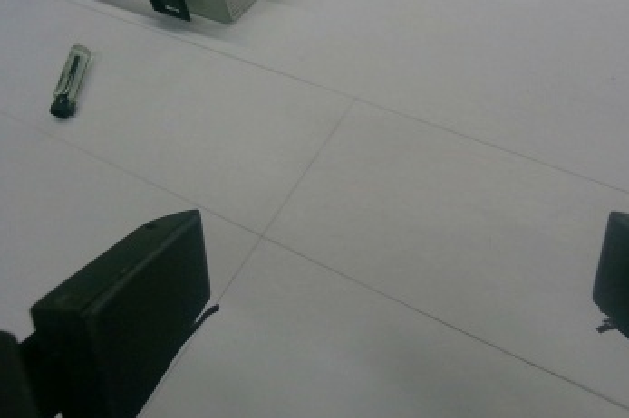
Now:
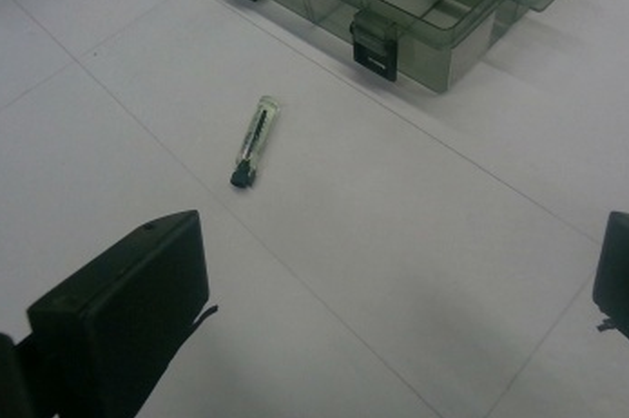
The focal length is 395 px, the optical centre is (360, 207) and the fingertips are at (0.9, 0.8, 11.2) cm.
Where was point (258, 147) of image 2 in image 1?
[75, 85]
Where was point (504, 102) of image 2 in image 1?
[279, 23]
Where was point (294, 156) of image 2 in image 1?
[110, 87]
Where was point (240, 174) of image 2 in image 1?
[59, 105]
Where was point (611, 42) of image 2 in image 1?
out of view
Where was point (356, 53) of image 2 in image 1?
[153, 4]
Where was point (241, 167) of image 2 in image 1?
[60, 99]
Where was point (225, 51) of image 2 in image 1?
[36, 21]
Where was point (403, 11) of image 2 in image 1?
out of view
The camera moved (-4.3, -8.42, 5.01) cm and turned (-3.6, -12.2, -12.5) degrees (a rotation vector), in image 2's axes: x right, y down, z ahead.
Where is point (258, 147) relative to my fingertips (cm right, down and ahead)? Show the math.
In image 1: (75, 85)
Lens distortion: small
Corrected for the turn = (75, 85) rotated by (3.6, 12.2, 12.5) degrees = (213, 27)
Disparity in y = 27 - 147 = -120 px
Pixels from centre = 27 - 207 = -180 px
Depth = (focal length · move down - pixels from centre · move ahead) / disparity = (395 · (-8.42) - (-180) · 5.01) / (-120) = (-3325.9 - (-901.8)) / (-120) = -2424.1 / (-120) = 20.2 cm
Right of the camera = (x - centre x) · depth / focal length = (258 - 360) · 20.2 / 395 = -5.2 cm
Down from the camera = (y - centre y) · depth / focal length = (147 - 207) · 20.2 / 395 = -3.1 cm
From the fingertips = (right, down, depth) - fingertips = (-5.2, -3.1, 20.2) - (0.9, 0.8, 11.2) = (-6.1, -3.9, 9.0) cm
Between the fingers? no
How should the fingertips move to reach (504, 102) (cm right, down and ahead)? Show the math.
In image 1: (279, 23)
Lens distortion: small
Corrected for the turn = (279, 23) rotated by (3.6, 12.2, 12.5) degrees = (408, -10)
Disparity in y = -10 - 102 = -112 px
Pixels from centre = -10 - 207 = -217 px
Depth = (focal length · move down - pixels from centre · move ahead) / disparity = (395 · (-8.42) - (-217) · 5.01) / (-112) = (-3325.9 - (-1087.17)) / (-112) = -2238.73 / (-112) = 20.0 cm
Right of the camera = (x - centre x) · depth / focal length = (504 - 360) · 20.0 / 395 = 7.3 cm
Down from the camera = (y - centre y) · depth / focal length = (102 - 207) · 20.0 / 395 = -5.3 cm
From the fingertips = (right, down, depth) - fingertips = (7.3, -5.3, 20.0) - (0.9, 0.8, 11.2) = (6.4, -6.1, 8.8) cm
Between the fingers? no
